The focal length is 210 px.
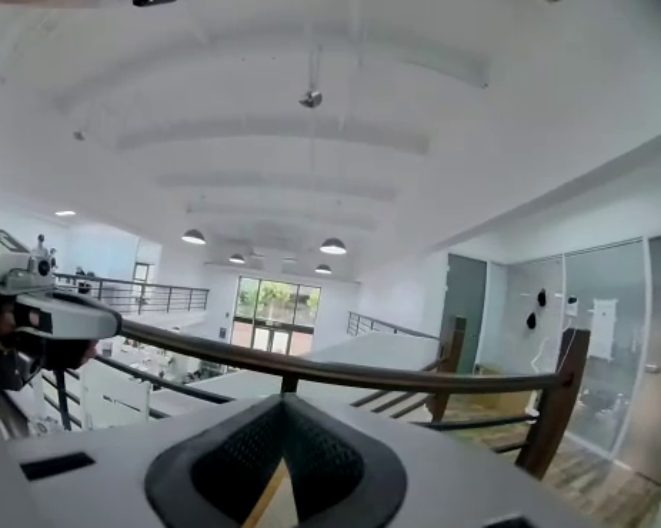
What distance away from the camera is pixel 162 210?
4.691 meters

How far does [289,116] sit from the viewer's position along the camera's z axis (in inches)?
116.80

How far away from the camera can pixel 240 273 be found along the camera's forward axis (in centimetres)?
673.2

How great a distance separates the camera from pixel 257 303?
6.664 m

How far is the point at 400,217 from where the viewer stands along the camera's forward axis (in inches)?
175.02

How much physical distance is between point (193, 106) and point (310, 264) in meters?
5.358

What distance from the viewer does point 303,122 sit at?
10.114 feet

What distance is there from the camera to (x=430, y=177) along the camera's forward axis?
3310 mm

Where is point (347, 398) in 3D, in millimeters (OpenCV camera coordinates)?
(246, 1484, 2145)

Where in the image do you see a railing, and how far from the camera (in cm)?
(396, 374), 76.2 cm

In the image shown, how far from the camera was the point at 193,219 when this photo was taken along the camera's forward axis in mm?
5565

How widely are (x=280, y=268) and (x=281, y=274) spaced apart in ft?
0.642

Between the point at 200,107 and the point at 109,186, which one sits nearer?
the point at 200,107

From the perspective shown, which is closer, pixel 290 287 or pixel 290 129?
pixel 290 129

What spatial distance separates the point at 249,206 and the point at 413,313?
15.164 ft

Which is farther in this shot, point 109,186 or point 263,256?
point 263,256

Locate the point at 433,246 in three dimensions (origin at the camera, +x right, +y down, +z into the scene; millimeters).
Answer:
(1492, -275, 3114)

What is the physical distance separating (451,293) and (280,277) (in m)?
4.966
